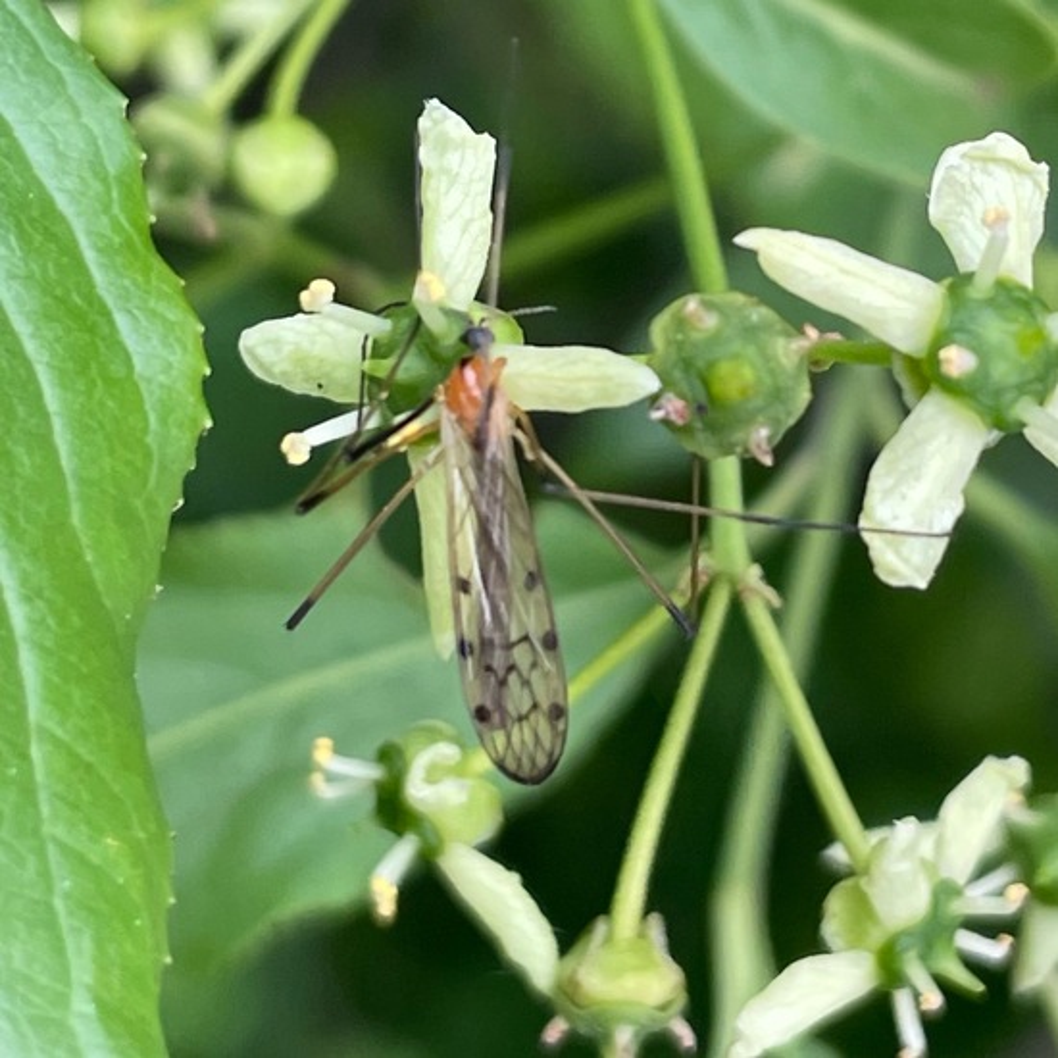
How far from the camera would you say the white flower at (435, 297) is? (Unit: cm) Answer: Roughly 6.5 cm.
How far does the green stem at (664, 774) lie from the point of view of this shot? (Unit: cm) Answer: Roughly 6.3 cm.
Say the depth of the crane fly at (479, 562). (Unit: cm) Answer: Roughly 6.6 cm.
